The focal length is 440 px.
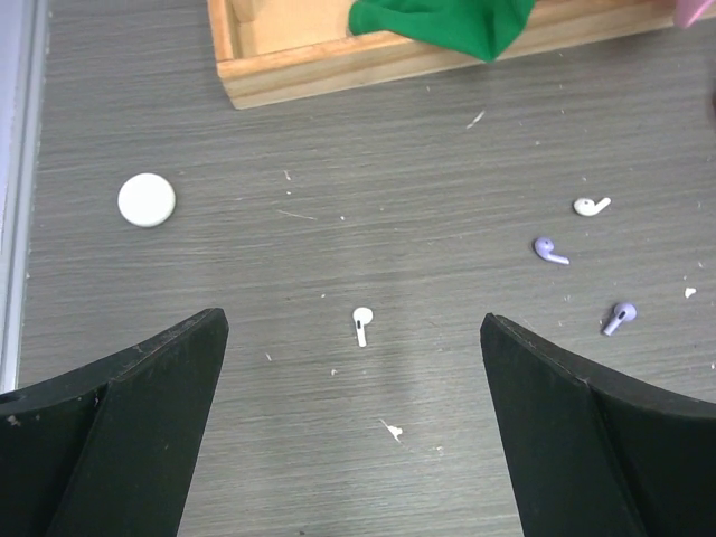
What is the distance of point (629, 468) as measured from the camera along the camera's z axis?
6.9cm

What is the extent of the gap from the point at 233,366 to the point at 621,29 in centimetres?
48.0

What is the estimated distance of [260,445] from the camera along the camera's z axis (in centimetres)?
35.7

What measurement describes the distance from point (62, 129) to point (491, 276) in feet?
1.431

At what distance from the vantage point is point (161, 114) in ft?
1.402

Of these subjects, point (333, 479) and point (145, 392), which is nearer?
point (145, 392)

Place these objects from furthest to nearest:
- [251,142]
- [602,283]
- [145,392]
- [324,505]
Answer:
[251,142], [602,283], [324,505], [145,392]

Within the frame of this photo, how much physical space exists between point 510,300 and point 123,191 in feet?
1.163

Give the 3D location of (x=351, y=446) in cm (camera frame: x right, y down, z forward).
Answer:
(-0.5, 14.3, 35.5)

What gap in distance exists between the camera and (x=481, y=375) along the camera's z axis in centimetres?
36.4

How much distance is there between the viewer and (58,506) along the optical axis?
69 mm

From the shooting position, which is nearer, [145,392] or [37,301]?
[145,392]

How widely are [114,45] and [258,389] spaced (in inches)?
14.99

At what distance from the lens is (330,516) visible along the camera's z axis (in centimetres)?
34.4

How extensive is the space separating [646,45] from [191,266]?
1.592 feet

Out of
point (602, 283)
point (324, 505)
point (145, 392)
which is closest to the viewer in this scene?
point (145, 392)

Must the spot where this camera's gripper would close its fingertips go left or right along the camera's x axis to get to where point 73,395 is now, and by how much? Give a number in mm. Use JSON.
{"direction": "left", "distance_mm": 47}

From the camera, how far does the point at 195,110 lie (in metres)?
0.427

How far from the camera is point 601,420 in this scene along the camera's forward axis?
0.077 m

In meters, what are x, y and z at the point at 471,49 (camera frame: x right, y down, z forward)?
(0.096, -0.187, 0.370)

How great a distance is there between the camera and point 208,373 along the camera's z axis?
0.436 feet

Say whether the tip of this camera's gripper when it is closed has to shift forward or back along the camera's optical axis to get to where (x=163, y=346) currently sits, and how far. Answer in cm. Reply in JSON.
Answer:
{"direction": "back", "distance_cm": 4.3}

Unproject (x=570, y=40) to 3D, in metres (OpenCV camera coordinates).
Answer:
(0.205, -0.222, 0.420)

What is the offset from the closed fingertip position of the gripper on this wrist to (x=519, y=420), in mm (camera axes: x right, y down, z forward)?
(44, 22, -36)

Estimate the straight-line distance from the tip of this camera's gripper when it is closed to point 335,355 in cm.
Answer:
22.9

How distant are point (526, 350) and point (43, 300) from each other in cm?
43.1

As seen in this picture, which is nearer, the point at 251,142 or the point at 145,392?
the point at 145,392
